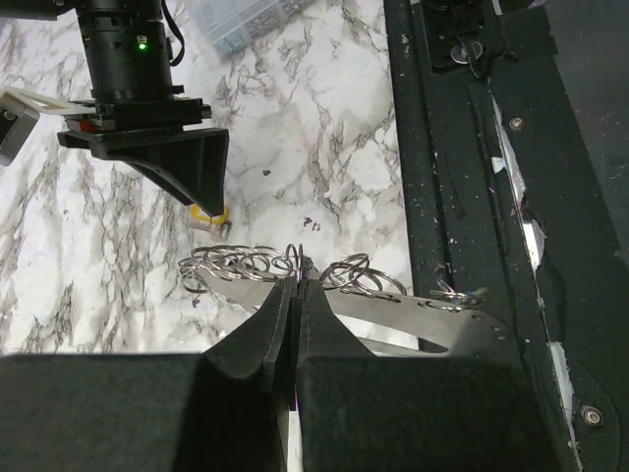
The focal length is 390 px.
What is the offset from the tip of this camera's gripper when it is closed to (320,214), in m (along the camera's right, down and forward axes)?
(0.010, -0.044, 0.225)

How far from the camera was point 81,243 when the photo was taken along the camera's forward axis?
1.494ft

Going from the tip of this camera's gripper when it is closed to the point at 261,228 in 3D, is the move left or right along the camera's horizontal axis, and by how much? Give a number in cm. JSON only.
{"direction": "left", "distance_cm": 4.9}

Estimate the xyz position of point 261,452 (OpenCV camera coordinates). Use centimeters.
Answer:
(-0.9, 3.6, 6.5)

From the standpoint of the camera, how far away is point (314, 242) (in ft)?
1.199

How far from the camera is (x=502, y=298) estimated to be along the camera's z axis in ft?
0.985

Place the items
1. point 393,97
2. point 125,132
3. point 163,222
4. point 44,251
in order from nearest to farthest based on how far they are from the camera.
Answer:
1. point 125,132
2. point 393,97
3. point 163,222
4. point 44,251

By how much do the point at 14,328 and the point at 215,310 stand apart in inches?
10.30

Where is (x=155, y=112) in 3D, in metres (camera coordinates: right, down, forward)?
(-0.117, -0.092, 0.276)

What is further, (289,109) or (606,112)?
(289,109)

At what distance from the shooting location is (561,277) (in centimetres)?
29.1

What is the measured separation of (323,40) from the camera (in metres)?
0.461

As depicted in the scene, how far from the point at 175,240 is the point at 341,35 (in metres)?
0.307

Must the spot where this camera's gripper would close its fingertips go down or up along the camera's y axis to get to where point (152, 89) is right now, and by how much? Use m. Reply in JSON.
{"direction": "up", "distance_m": 0.128}

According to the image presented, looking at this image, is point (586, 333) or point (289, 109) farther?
point (289, 109)

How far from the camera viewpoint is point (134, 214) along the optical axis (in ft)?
1.464

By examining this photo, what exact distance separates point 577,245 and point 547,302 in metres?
0.052

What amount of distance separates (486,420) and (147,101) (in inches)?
11.69

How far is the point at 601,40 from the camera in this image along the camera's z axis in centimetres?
35.2

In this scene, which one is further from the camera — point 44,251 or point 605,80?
point 44,251

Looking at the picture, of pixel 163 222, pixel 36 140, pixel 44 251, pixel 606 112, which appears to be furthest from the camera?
pixel 36 140

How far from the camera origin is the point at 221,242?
1.300ft

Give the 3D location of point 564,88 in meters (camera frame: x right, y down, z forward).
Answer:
(0.224, -0.139, 0.346)

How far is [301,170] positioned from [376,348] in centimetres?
19.4

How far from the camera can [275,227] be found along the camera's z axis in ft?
1.259

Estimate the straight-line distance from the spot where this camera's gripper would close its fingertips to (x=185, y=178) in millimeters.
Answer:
204

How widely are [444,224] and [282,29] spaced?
1.100 feet
